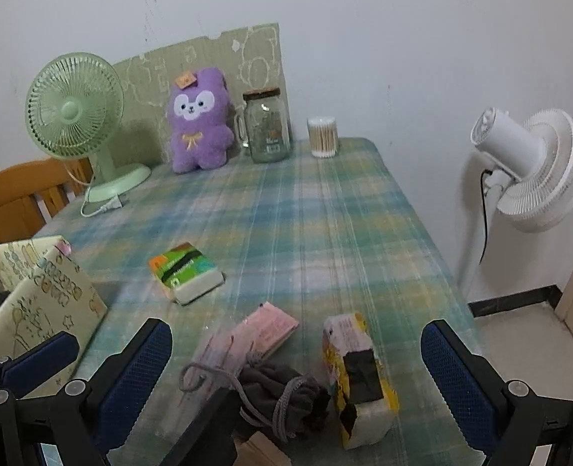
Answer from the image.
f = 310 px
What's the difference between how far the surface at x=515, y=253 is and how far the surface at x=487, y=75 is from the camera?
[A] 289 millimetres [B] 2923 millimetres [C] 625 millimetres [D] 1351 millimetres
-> A
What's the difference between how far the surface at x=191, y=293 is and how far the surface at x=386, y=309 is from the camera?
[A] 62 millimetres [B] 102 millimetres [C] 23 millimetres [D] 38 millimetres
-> D
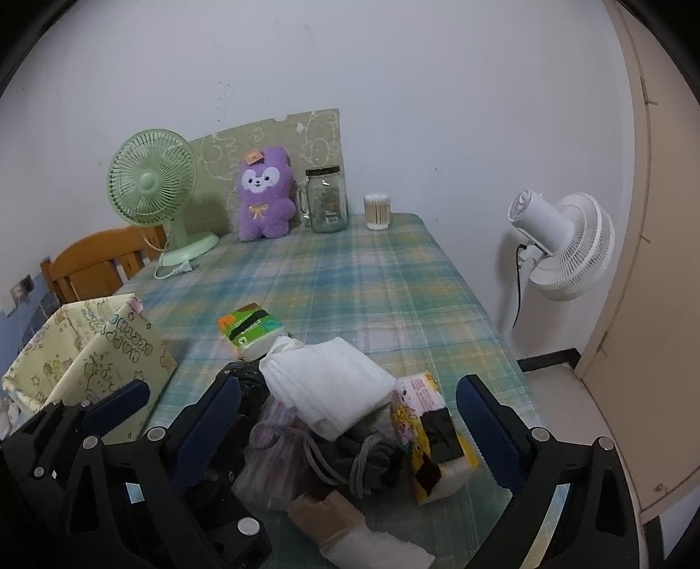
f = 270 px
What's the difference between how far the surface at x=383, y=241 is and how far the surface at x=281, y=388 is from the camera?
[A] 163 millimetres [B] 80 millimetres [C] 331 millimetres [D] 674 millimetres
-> C
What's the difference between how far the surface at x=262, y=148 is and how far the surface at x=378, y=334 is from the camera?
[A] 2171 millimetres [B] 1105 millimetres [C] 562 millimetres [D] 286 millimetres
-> D
